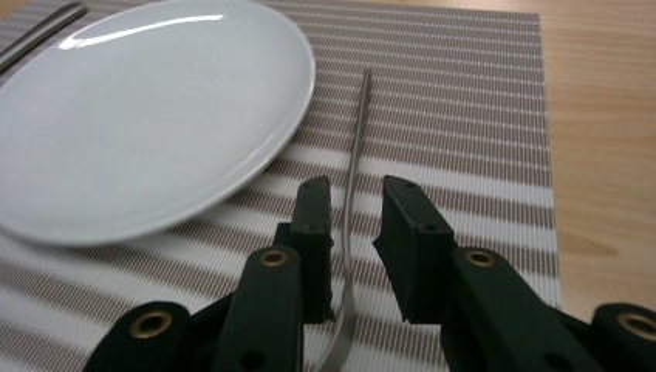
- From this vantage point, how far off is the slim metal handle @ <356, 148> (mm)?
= 180
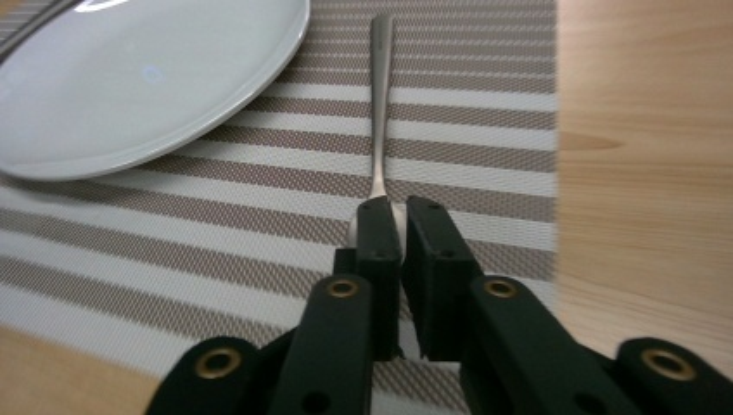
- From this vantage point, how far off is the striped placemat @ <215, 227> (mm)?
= 159
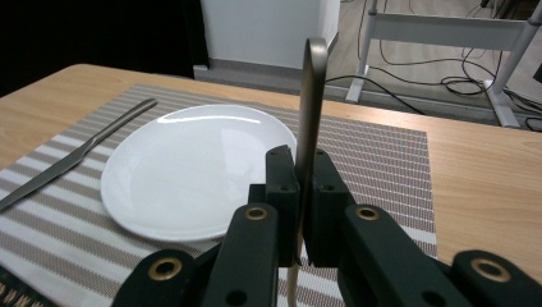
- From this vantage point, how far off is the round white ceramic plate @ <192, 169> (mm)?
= 297
